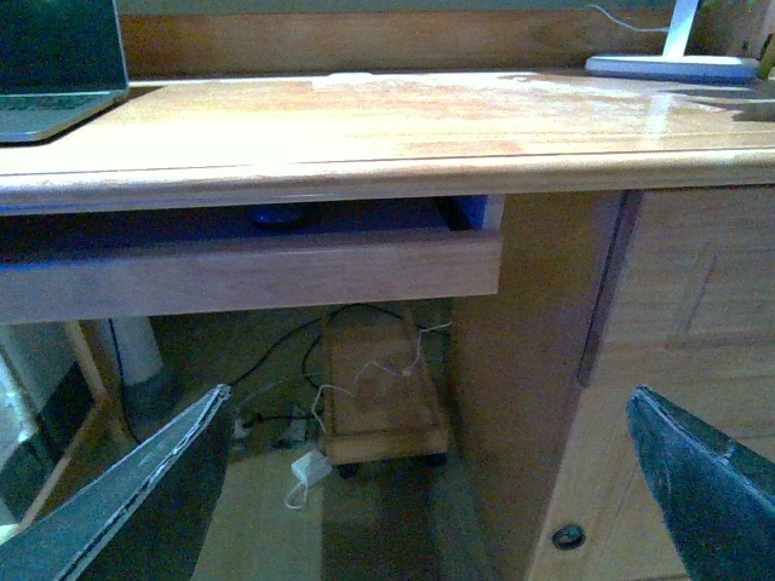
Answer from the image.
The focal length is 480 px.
In the camera image, which side of the gripper is the mouse at (276,218) on: left or right?
=> left
Would the fingertips move past the shallow tray at (244,272) with the gripper advancing 20 inches? Answer yes or no.
=> yes
Which sideways direction is toward the shallow tray at (244,272) for the gripper, left or right?
=> left
gripper goes 14 inches forward, fingertips past the mouse at (276,218)? Answer yes or no.
=> yes
